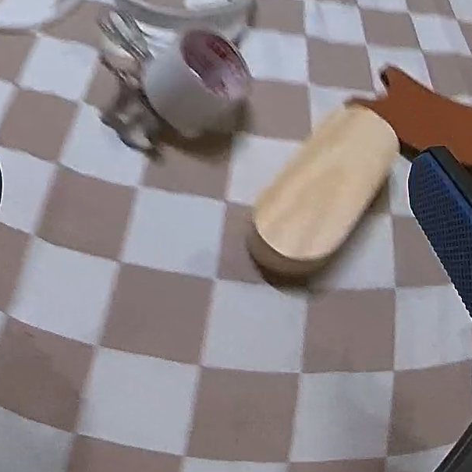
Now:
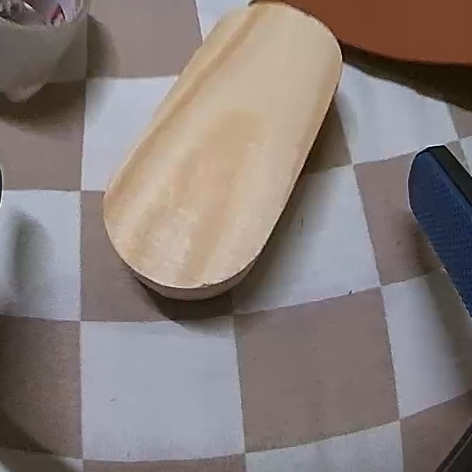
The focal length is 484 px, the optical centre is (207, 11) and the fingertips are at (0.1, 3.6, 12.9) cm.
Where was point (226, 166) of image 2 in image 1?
[326, 196]
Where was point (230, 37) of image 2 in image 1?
[335, 124]
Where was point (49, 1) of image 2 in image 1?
[214, 74]
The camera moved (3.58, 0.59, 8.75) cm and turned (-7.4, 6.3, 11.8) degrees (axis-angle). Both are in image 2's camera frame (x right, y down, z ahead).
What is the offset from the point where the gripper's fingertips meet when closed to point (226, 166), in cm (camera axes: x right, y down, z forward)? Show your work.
Match in image 1: (326, 196)
Lens distortion: too large to triangulate
Estimated depth ≈ 11.0 cm
Right of the camera ≈ 0.4 cm
Down from the camera ≈ 3.7 cm
Offset = (right, down, depth) - fingertips = (0.4, 3.7, 11.0) - (0.1, 3.6, 12.9) = (0.3, 0.1, -1.9) cm
Between the fingers? yes
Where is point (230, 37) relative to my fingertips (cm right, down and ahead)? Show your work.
Match in image 1: (335, 124)
Lens distortion: too large to triangulate
Estimated depth ≈ 13.7 cm
Right of the camera = (x - centre x) × depth / focal length = (230 - 207) × 13.7 / 484 = 0.7 cm
Down from the camera = (y - centre y) × depth / focal length = (37 - 11) × 13.7 / 484 = 0.7 cm
Offset = (right, down, depth) - fingertips = (0.7, 0.7, 13.7) - (0.1, 3.6, 12.9) = (0.6, -2.9, 0.8) cm
Between the fingers? no
